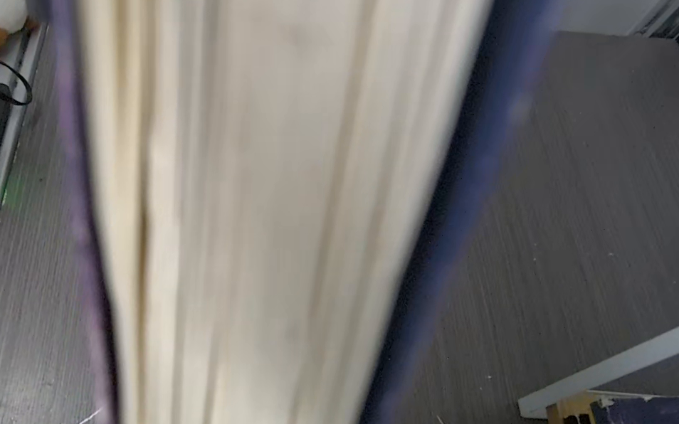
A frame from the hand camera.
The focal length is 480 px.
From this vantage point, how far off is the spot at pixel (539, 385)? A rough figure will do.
The depth is 420 mm.
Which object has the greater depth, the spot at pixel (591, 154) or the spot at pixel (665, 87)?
The spot at pixel (665, 87) sits farther back.
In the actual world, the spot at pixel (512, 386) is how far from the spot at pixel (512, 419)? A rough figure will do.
~25 mm
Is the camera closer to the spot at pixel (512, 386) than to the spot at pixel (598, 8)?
Yes
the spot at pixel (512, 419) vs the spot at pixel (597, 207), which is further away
That would be the spot at pixel (597, 207).
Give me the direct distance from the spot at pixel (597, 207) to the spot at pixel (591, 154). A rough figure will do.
Just about 63 mm.
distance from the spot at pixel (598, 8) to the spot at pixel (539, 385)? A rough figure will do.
Looks like 484 mm.
